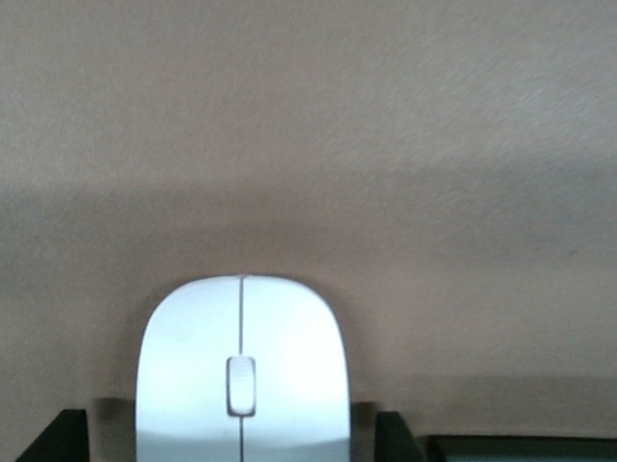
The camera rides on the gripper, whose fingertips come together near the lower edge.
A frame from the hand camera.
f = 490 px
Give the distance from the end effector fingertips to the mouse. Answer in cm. 4.7 centimeters
